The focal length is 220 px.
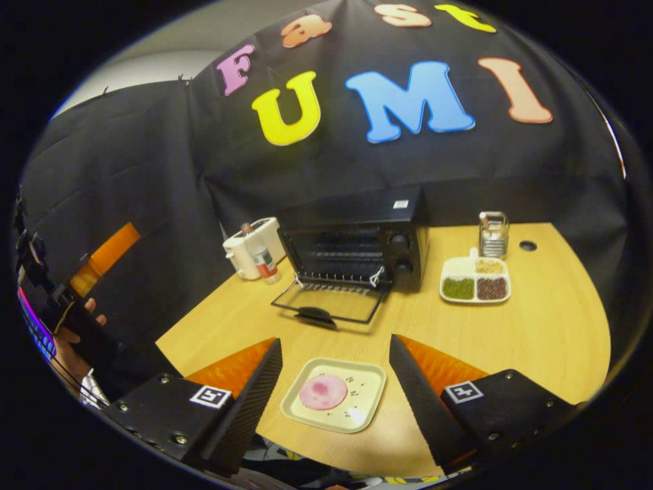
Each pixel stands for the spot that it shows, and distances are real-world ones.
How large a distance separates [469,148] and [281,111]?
2.340 feet

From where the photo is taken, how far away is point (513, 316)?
0.278 m

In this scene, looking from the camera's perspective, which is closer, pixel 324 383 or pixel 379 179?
pixel 324 383

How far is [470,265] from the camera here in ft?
1.493

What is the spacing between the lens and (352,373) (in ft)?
0.986

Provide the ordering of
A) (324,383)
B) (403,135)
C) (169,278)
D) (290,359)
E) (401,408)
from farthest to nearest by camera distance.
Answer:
(169,278) → (403,135) → (290,359) → (324,383) → (401,408)

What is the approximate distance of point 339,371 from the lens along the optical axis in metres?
0.313

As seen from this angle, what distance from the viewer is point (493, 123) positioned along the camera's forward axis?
40.0 centimetres

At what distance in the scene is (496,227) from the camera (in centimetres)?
43.8

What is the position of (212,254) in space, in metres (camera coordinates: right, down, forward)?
(-0.723, 0.063, 1.256)

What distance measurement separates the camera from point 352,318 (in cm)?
39.5

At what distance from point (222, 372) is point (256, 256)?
59.4 cm

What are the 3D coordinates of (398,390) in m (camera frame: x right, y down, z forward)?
(0.109, 0.251, 0.251)

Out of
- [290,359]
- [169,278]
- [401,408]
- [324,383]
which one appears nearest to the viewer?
[401,408]

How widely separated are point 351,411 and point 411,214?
410 millimetres

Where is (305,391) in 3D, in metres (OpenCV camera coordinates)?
(-0.036, 0.268, 0.279)

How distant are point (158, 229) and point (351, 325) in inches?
49.97

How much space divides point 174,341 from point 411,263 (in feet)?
2.359

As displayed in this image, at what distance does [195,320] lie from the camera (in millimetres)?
594

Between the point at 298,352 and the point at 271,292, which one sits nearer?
the point at 298,352

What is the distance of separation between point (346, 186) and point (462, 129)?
47.5 centimetres

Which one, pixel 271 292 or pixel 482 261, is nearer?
pixel 482 261

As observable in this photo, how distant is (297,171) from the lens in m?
0.845
